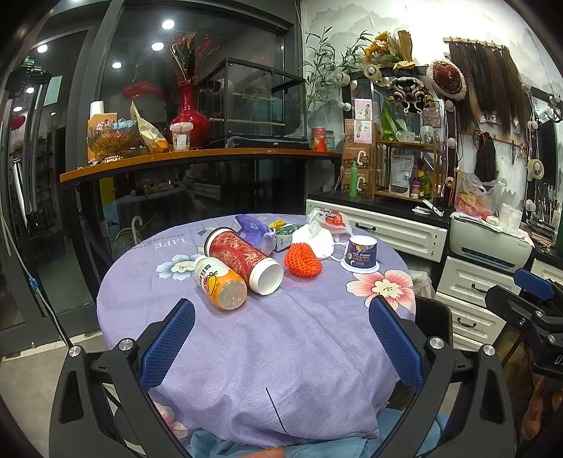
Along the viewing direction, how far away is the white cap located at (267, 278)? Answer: About 35.7 cm from the camera.
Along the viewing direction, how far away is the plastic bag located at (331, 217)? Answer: About 62.2 cm from the camera.
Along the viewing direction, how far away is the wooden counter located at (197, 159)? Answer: About 76.6 cm from the camera.
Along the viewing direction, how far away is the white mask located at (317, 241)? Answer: About 52.8 cm from the camera.
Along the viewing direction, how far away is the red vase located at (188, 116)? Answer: About 92.4 cm from the camera.
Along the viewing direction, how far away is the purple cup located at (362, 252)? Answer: About 42.9 cm from the camera.
